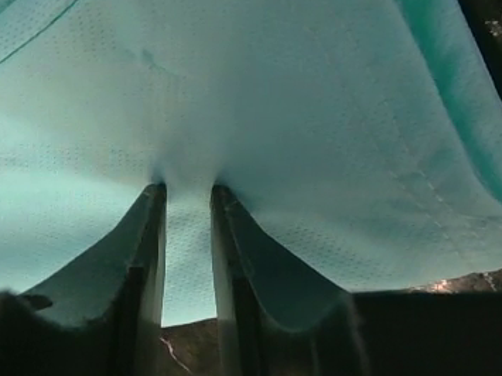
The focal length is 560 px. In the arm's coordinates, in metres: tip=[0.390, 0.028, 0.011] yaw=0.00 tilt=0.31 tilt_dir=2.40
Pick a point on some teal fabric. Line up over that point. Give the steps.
Teal fabric: pixel (33, 0)
Spot straight below the gripper: (188, 193)
Error right in the image: about -0.033 m
Error up in the image: about 0.055 m
Image right, in the arm's axes = (cos(yaw), sin(yaw)) = (cos(0.00), sin(0.00)) = (1.000, 0.000)
Image up, in the arm's axes = (-sin(yaw), cos(yaw)) = (0.000, 1.000)
Move = error right * image right + error up * image up = -0.033 * (1.000, 0.000) + 0.055 * (0.000, 1.000) = (-0.033, 0.055) m
New position = tip + move = (0.390, 0.028) + (-0.033, 0.055) = (0.357, 0.083) m
Length of the move = sqrt((-0.033)^2 + 0.055^2) = 0.064 m
Lined up to begin with (within 0.02 m)? 0.064 >= 0.02, so no
